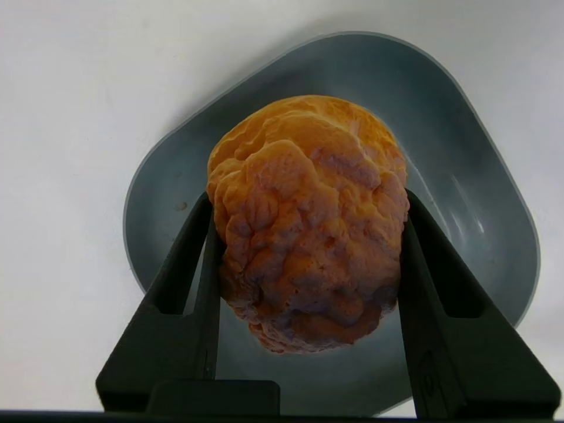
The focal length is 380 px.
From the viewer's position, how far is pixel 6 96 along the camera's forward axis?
156mm

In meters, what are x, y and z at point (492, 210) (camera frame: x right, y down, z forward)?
(0.084, -0.001, 0.154)

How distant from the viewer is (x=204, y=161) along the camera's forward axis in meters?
0.156

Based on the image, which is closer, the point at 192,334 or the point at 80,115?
the point at 192,334

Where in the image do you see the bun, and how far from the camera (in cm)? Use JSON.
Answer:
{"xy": [308, 223], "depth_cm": 9.5}

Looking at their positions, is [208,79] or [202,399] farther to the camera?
[208,79]

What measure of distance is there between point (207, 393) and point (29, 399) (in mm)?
173

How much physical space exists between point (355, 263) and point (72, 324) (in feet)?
0.476

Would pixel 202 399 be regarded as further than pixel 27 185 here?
No

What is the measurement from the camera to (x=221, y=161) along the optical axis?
0.115 metres

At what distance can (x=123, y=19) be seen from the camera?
5.93 inches

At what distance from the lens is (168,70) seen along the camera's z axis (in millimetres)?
154

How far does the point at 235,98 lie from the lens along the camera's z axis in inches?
5.97

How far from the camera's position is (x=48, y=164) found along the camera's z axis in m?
0.161

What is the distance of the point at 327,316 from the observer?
100mm

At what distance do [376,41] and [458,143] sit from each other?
0.050 m

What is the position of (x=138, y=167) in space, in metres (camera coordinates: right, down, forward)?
(-0.061, -0.019, 0.160)

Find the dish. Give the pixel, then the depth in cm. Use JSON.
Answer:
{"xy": [458, 147], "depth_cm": 15.1}

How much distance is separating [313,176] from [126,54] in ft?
0.351
